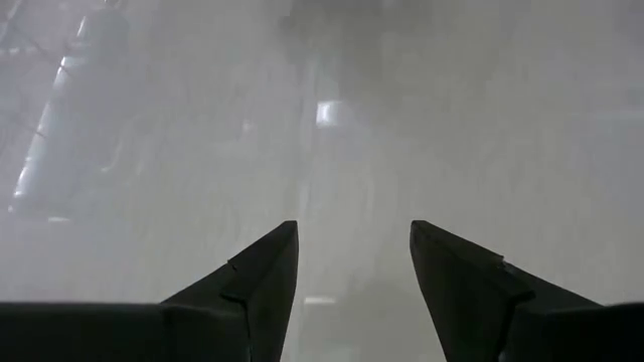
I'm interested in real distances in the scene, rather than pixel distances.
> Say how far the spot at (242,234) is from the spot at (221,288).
0.189m
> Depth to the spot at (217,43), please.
0.311m
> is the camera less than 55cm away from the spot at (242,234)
yes
